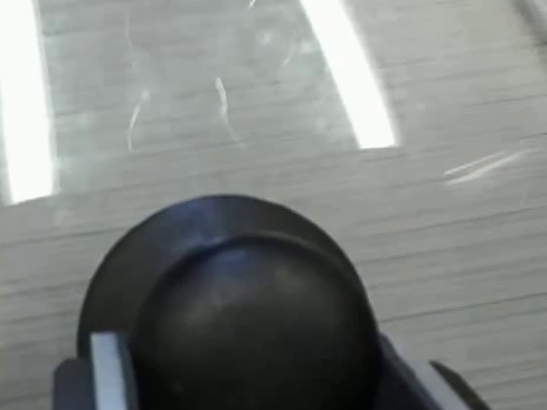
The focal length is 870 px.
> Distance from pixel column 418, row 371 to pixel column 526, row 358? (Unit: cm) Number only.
8.7
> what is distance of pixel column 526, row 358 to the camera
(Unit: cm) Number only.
23.5
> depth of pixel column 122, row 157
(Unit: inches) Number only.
8.2
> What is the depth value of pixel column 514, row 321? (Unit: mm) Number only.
235
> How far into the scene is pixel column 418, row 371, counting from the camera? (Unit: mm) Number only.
157
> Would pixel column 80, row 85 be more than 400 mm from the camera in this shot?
no
